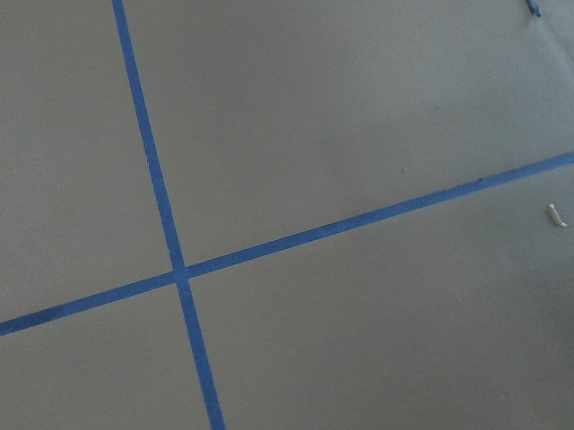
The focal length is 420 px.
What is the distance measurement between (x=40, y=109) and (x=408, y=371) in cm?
38.8

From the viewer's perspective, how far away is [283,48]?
15.79 inches

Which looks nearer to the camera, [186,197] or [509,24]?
[186,197]

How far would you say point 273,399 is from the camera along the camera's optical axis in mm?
307

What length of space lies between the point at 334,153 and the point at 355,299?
0.128 m

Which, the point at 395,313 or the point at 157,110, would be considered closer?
the point at 395,313

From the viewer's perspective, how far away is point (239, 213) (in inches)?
13.80

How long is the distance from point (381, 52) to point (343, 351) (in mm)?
278

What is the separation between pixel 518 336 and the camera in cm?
32.0

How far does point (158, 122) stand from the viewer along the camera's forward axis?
37.6 cm

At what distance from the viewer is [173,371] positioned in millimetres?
313

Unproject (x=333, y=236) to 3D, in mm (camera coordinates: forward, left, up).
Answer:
(345, -38, -16)

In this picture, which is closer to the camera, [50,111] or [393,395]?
[393,395]

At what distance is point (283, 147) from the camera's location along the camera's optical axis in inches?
14.54

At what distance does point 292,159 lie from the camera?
36.6 cm

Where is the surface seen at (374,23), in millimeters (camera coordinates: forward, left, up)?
(410, -86, 191)

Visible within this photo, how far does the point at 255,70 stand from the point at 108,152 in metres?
0.154

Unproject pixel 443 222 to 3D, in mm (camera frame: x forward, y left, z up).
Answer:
(348, -130, -4)

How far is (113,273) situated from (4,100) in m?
0.202

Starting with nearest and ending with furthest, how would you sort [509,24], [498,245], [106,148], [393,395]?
[393,395] → [498,245] → [106,148] → [509,24]

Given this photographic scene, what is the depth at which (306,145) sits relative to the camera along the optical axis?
370mm

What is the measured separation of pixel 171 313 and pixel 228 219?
0.288 feet

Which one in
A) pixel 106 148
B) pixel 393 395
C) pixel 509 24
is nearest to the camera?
pixel 393 395
